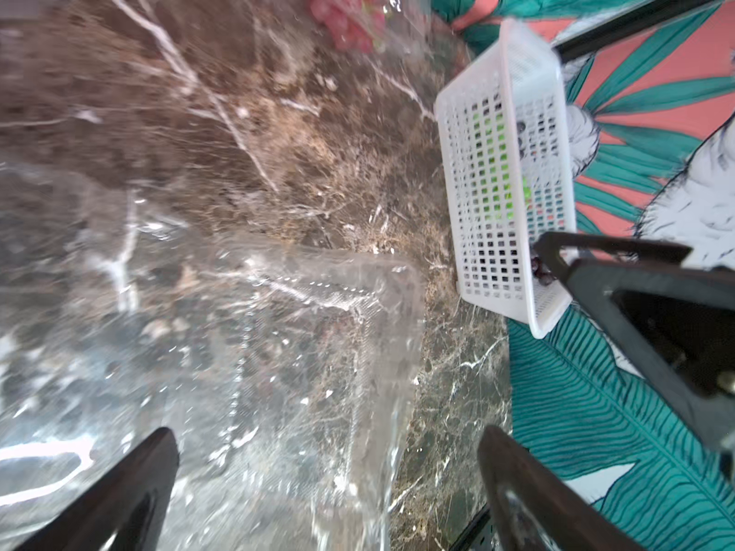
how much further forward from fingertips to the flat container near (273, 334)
0.137 m
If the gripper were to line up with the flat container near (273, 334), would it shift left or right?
left
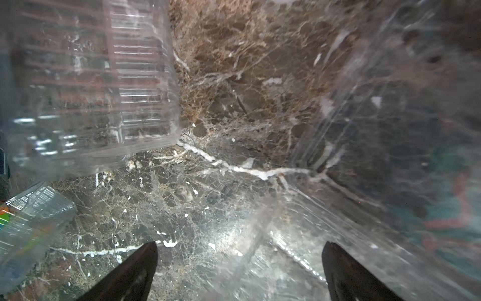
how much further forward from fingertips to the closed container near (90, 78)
0.185 m
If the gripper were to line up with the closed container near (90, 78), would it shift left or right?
left
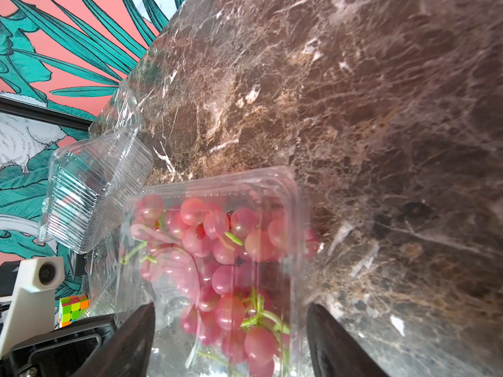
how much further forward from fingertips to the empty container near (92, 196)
0.153 m
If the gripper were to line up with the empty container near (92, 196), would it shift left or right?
left
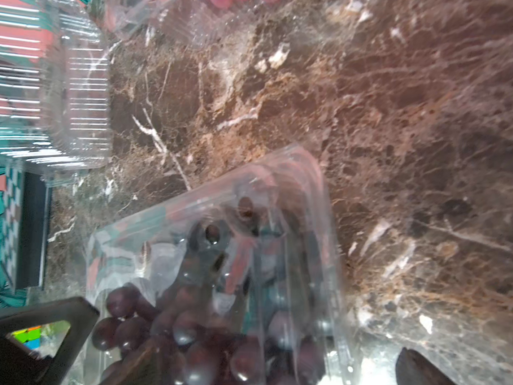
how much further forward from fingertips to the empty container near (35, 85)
0.167 m
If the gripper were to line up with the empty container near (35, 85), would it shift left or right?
left
